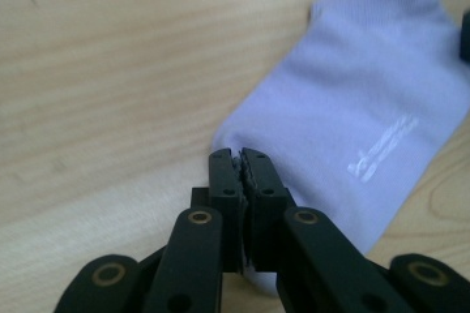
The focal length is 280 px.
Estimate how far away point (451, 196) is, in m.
0.12
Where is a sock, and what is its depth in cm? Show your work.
Pixel: (357, 108)
Endpoints: (291, 51), (435, 152)
Size in pixels = sqrt((435 - 291)**2 + (152 - 51)**2) = 176 px
Actual size ~ 7.5 cm
Distance from the camera = focal length * actual size / size in pixels = 280 * 7.5 / 176 = 11.9 cm
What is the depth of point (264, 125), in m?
0.11
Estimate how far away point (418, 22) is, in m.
0.15
